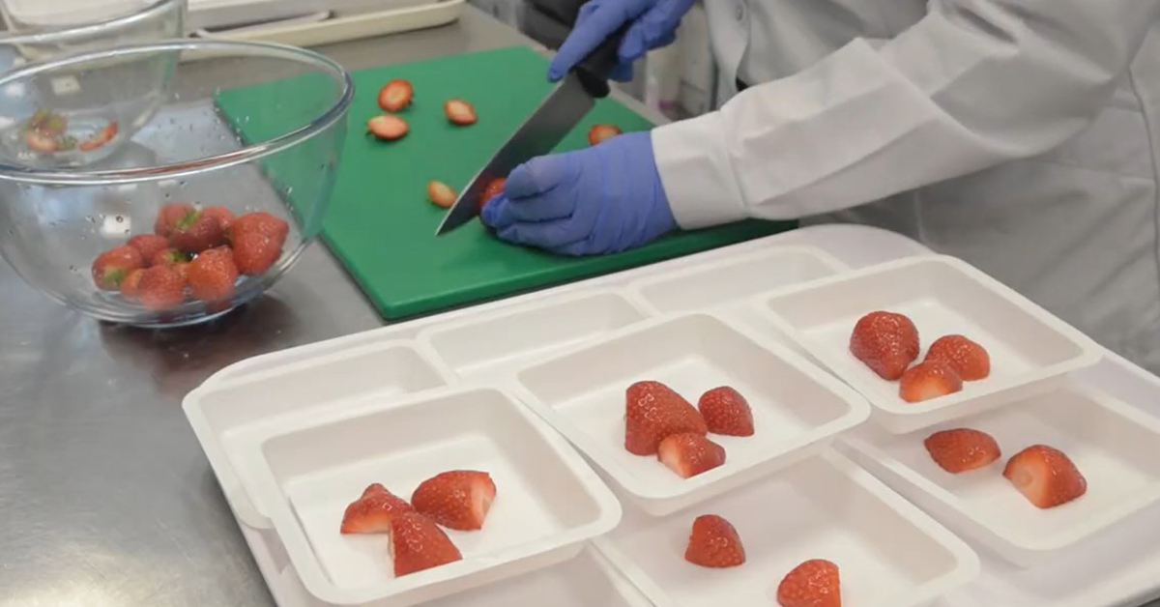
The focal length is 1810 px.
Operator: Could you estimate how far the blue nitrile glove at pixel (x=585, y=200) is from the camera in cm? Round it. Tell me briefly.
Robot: 112 centimeters.
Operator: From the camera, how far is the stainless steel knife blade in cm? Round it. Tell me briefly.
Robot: It's 120 centimeters away.
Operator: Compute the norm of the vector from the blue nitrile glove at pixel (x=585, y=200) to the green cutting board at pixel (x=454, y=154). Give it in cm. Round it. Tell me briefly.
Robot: I get 17 centimeters.
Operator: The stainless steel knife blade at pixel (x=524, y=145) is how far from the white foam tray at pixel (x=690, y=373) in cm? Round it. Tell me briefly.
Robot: Around 27 centimeters, point to point.
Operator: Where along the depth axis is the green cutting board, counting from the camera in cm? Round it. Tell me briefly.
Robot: About 126 centimeters from the camera.
